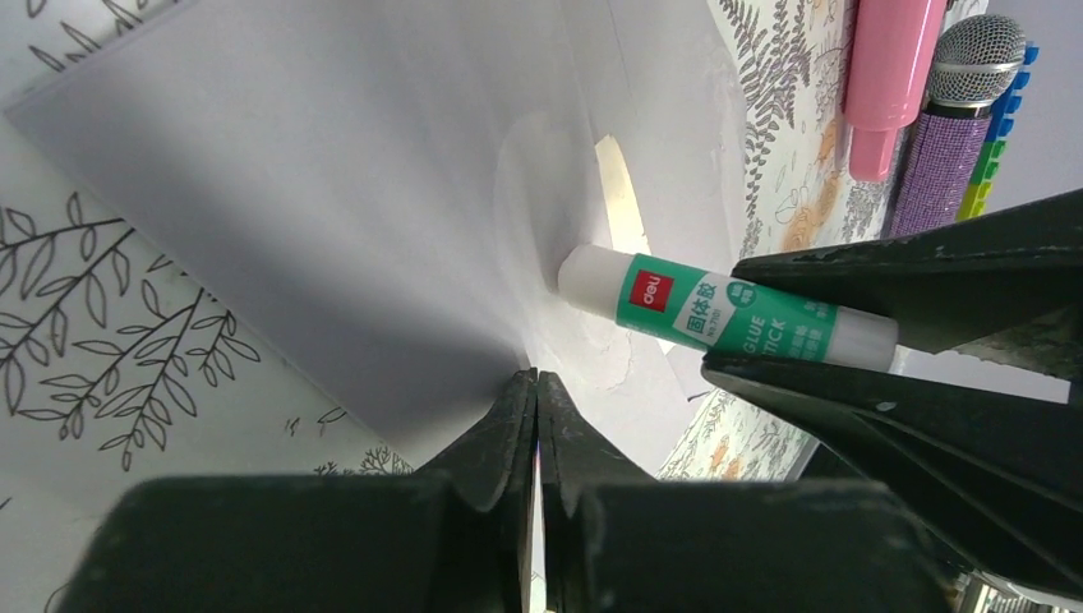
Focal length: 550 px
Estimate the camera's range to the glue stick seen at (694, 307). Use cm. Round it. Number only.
13
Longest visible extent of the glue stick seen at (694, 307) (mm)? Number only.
78
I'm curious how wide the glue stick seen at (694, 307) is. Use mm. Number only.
17
